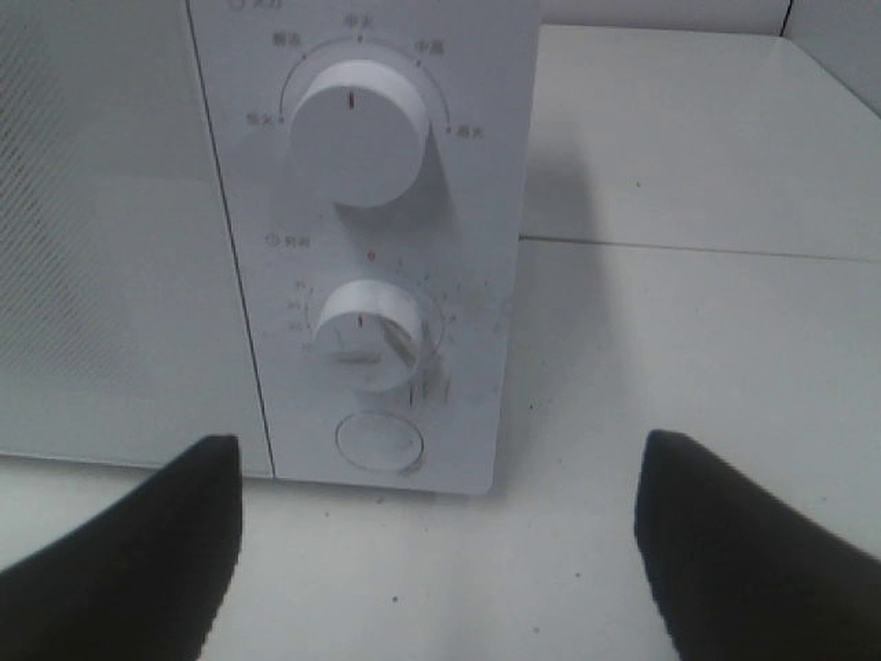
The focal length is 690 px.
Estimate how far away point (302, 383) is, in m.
0.262
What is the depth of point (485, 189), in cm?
20.7
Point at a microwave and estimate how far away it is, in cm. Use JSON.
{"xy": [262, 196], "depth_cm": 21.5}
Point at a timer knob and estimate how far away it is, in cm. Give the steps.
Pixel: (359, 124)
Endpoints: (341, 203), (376, 63)
Size in pixels = √((376 − 341)² + (203 − 63)²) = 144 px
Physical size ≈ 3.9 cm
Distance = focal length × physical size / size in pixels = 690 × 3.9 / 144 = 18.7 cm
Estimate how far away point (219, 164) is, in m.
0.211
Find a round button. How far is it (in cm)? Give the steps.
Pixel: (377, 441)
Endpoints: (336, 442), (421, 442)
Size in pixels = 421 − 336 = 85 px
Physical size ≈ 3.5 cm
Distance = focal length × physical size / size in pixels = 690 × 3.5 / 85 = 28.4 cm
